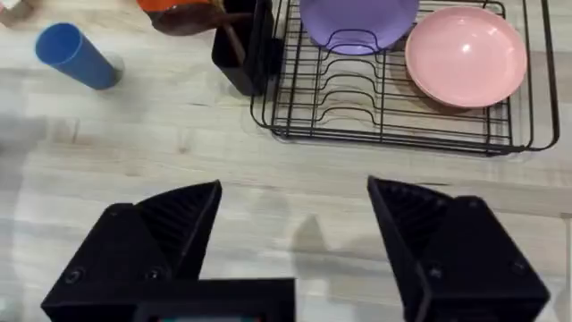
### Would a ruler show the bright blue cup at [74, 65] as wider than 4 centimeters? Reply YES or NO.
YES.

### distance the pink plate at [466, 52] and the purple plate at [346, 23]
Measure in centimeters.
Approx. 19.8 centimeters.

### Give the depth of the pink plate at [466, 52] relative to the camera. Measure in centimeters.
Approx. 52.5 centimeters.

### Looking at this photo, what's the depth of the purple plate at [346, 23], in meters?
Approx. 0.531 meters.

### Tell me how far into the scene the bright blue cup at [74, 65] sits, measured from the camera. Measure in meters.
Approx. 0.509 meters.

